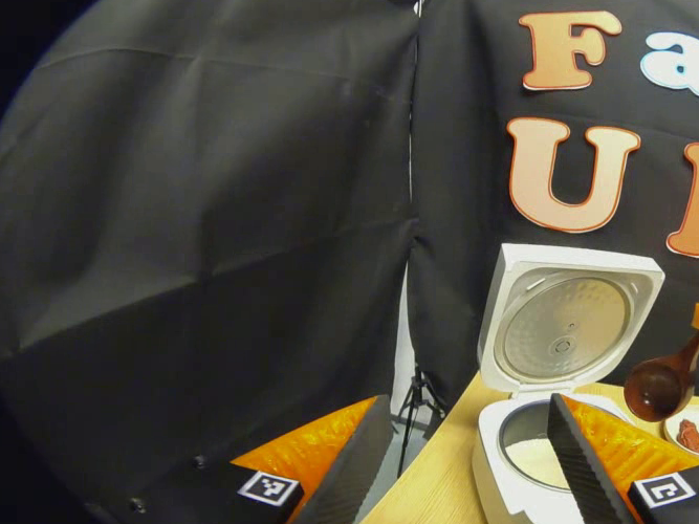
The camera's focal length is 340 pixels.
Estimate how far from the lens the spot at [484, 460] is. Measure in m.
Roughly 0.337 m.

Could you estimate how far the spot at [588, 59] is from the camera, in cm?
Roughly 47.5 cm.

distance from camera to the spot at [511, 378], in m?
Roughly 0.412 m.

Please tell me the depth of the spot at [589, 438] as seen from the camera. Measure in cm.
Roughly 8.0 cm.

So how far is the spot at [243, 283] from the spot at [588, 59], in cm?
Roughly 88.3 cm.

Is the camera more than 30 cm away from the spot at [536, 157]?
Yes.

